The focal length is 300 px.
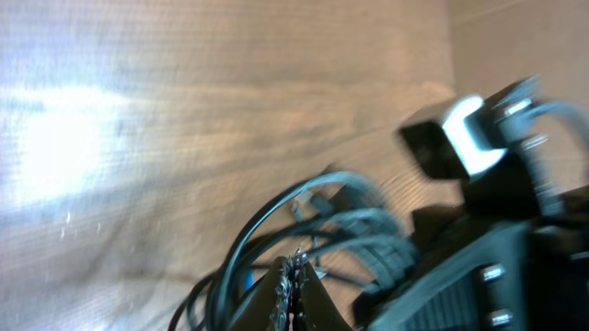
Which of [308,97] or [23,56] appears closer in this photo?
[23,56]

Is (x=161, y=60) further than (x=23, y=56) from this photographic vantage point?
Yes

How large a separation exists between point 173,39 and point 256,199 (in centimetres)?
16.6

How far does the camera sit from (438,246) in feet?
0.486

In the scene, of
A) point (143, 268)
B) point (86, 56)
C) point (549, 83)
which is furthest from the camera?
point (549, 83)

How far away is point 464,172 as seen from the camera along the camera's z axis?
15.7 centimetres

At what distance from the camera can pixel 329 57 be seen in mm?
412

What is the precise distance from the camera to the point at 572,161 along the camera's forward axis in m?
0.692

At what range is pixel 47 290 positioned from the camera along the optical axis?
18.7cm

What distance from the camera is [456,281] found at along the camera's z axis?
0.137 m

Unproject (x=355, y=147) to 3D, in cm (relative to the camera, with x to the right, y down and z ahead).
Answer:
(9.0, -2.8, 45.0)

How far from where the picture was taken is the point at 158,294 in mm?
236

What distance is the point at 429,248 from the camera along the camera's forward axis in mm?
151

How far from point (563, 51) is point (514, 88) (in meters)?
0.755

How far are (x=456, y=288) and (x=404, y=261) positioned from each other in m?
0.026

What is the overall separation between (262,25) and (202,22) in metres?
0.075

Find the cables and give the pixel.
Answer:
(363,221)

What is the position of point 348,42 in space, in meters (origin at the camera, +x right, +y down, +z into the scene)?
(0.079, -0.184, 0.445)
